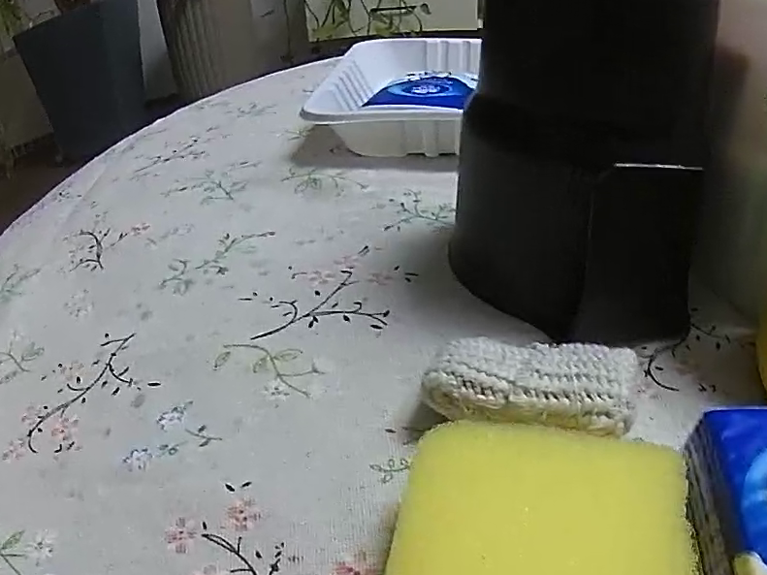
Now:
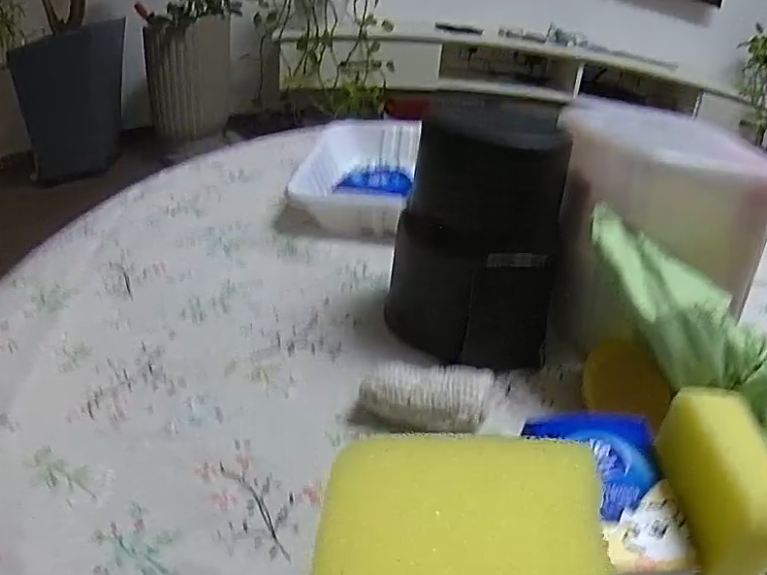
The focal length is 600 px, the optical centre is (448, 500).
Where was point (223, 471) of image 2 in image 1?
[208, 536]
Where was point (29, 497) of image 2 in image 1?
out of view
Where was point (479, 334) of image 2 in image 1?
[604, 284]
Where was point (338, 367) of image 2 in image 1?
[387, 344]
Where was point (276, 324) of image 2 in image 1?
[292, 287]
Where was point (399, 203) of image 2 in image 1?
[457, 110]
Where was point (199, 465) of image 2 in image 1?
[171, 527]
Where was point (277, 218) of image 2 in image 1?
[296, 151]
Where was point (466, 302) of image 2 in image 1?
[583, 234]
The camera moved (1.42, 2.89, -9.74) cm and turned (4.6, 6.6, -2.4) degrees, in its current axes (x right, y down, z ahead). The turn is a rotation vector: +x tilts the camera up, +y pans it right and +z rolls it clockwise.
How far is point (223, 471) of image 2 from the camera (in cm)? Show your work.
In image 1: (208, 536)
Lens distortion: too large to triangulate
Depth ~ 23.0 cm
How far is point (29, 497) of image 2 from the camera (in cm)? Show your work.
In image 1: out of view, so can't triangulate
Depth ~ 20.7 cm
